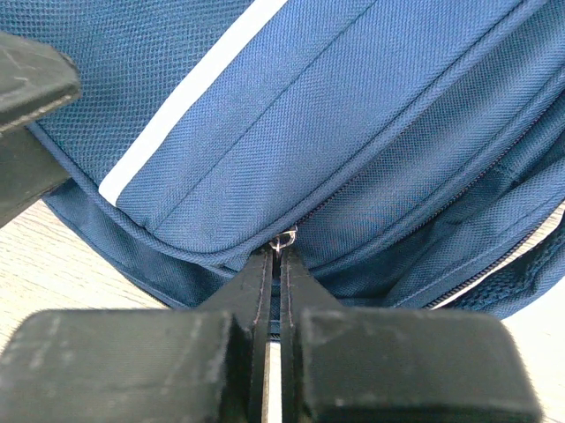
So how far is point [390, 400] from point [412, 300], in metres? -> roughly 0.12 m
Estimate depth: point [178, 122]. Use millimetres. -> roughly 120 mm
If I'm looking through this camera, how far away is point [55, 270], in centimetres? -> roughly 24 cm
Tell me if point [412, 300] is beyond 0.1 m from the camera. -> yes
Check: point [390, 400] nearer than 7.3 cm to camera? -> yes
